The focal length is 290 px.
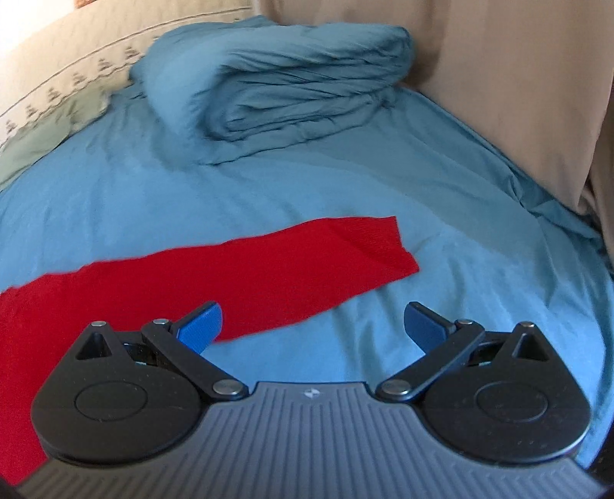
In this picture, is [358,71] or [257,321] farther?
[358,71]

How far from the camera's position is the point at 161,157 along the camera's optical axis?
0.456 metres

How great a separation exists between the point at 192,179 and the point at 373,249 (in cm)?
27.9

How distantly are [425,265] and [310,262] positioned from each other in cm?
11.9

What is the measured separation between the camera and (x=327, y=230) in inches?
12.36

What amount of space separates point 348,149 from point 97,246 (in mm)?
413

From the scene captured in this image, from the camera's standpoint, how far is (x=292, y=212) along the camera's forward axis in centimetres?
33.6

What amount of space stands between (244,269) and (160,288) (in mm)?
99

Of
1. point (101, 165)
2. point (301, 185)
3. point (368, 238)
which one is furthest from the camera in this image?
point (101, 165)

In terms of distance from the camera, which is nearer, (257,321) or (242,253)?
(257,321)

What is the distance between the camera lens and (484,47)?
0.348 metres

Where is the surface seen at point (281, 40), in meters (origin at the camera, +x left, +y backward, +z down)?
(0.044, -0.327, -0.283)

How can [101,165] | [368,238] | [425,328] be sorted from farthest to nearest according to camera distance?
[101,165] > [368,238] > [425,328]

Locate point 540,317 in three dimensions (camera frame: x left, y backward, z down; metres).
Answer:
(-0.235, -0.218, 0.078)

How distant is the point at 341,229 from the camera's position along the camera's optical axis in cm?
31.3

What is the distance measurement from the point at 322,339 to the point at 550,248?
0.344m

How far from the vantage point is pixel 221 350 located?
23.5cm

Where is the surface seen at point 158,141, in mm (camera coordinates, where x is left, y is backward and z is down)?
(320, -506, -209)

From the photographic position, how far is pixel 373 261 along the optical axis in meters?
0.286

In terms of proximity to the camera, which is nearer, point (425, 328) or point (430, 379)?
point (430, 379)

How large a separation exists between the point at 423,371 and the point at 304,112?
406mm

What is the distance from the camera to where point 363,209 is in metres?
0.333

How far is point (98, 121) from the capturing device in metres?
0.728
